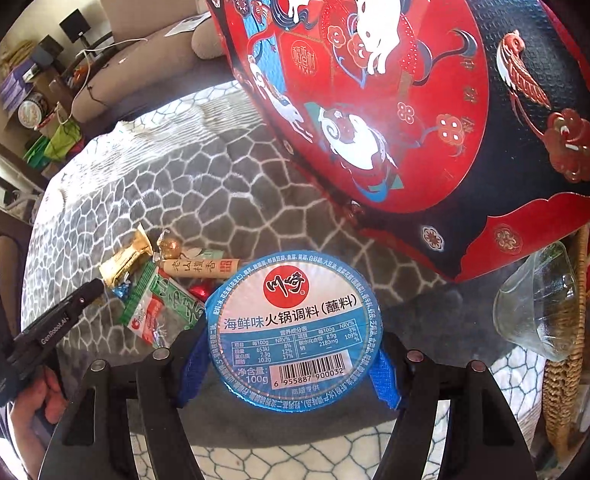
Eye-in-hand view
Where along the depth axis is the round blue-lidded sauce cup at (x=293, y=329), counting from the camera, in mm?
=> About 92 millimetres
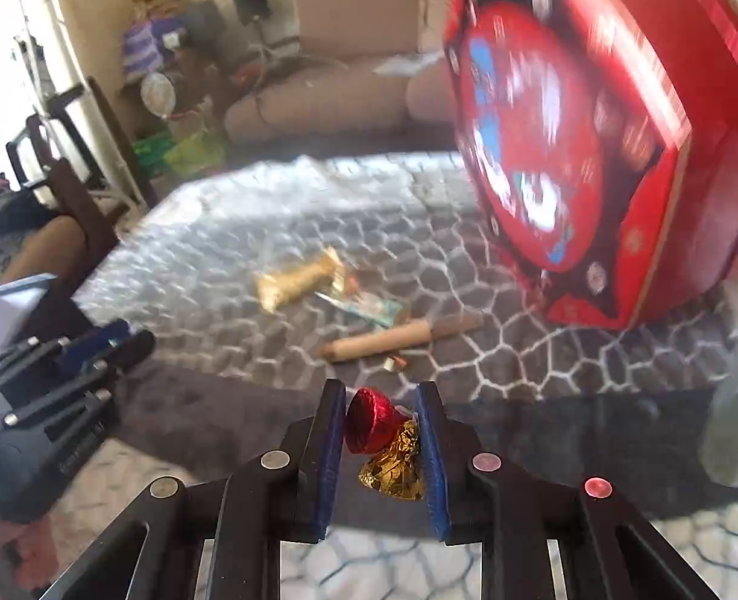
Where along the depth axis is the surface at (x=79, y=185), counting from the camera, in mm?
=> About 799 millimetres
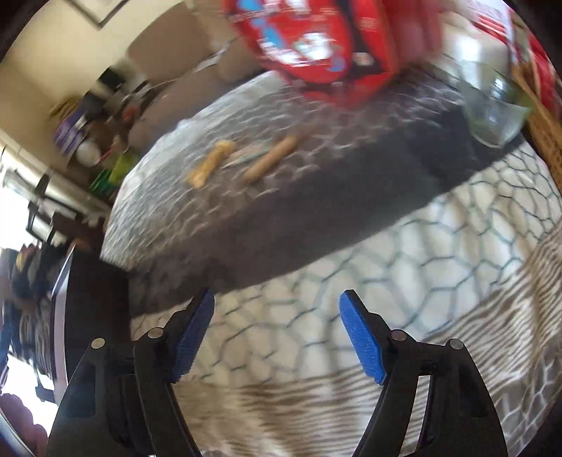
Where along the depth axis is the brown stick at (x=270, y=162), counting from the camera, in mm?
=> About 249 millimetres
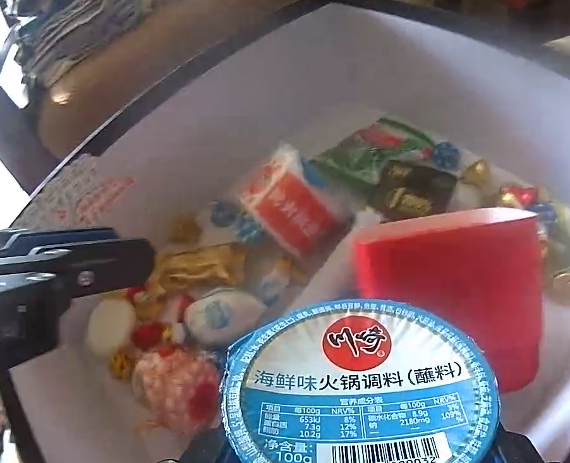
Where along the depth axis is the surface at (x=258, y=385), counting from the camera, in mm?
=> About 95 millimetres
